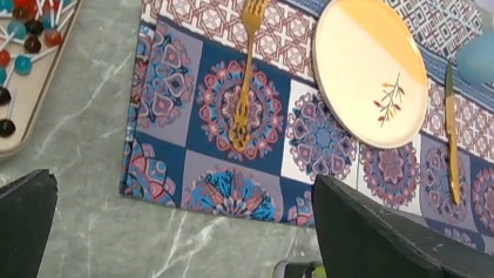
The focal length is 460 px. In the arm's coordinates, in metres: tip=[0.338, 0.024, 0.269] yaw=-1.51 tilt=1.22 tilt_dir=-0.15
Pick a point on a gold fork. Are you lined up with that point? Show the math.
Gold fork: pixel (254, 11)
Spot straight below the gripper: (36, 226)
Error right in the image ≈ 0.206 m
Error up in the image ≈ 0.248 m
Image right, in the arm's axes = (cos(yaw), sin(yaw)) = (cos(-1.51), sin(-1.51)) = (0.061, -0.998)
Image up, in the arm's axes = (-sin(yaw), cos(yaw)) = (0.998, 0.061)
Move = error right · image right + error up · image up = 0.206 · (0.061, -0.998) + 0.248 · (0.998, 0.061) = (0.260, -0.190) m
Goal = tip + move = (0.338, 0.024) + (0.260, -0.190) = (0.598, -0.166) m
Distance to move = √(0.260² + (-0.190)²) = 0.322 m
Lined up (within 0.02 m)? 0.322 ≥ 0.02, so no
